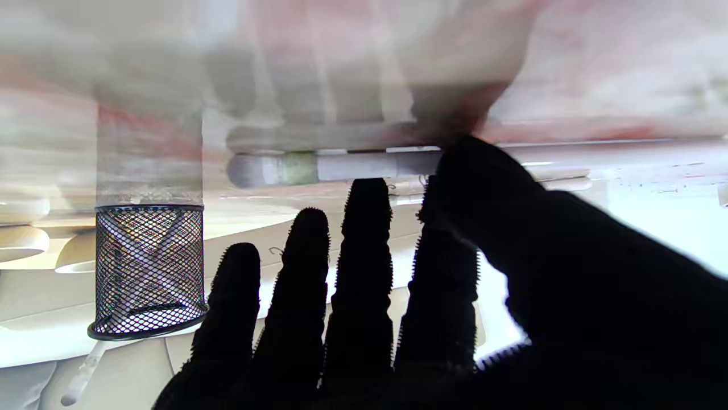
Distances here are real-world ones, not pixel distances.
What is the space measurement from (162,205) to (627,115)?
28.4 centimetres

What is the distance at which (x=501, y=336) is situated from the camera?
1.851ft

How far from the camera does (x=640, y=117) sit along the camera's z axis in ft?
0.256

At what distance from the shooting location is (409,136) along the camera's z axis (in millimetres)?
85

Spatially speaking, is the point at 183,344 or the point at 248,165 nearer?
the point at 248,165

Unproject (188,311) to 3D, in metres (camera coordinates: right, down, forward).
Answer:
(-0.136, 0.088, 0.255)

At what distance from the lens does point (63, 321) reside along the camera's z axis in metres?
0.436

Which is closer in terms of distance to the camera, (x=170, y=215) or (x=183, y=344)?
(x=170, y=215)

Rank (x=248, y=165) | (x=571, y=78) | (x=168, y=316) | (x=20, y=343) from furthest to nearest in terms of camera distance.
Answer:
(x=20, y=343) → (x=168, y=316) → (x=248, y=165) → (x=571, y=78)

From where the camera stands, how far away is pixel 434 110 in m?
0.064

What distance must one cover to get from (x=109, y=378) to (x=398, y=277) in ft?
1.536

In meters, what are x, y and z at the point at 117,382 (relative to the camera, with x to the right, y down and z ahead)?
(-0.351, 0.266, 0.457)

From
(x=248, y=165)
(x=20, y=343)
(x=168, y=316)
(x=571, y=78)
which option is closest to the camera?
(x=571, y=78)

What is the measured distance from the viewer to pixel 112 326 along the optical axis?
23.3cm

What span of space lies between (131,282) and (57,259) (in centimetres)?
37.5

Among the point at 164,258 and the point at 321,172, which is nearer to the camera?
the point at 321,172

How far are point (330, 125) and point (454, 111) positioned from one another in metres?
0.027

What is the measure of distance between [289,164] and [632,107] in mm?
88

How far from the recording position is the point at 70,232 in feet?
1.598

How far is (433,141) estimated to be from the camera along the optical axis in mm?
94

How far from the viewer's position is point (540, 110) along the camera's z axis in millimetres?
68

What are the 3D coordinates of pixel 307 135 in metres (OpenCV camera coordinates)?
(-0.012, -0.017, 0.079)

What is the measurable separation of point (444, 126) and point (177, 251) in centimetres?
25.5
